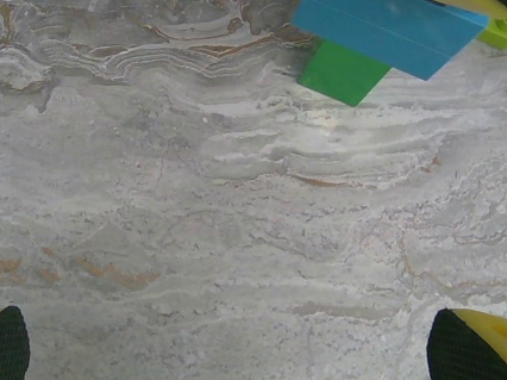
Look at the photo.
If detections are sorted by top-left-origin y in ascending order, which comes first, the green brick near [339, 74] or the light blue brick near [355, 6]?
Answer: the light blue brick
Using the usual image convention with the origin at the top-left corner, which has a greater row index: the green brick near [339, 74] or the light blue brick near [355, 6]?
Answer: the green brick
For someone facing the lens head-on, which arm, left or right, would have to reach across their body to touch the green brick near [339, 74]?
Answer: right
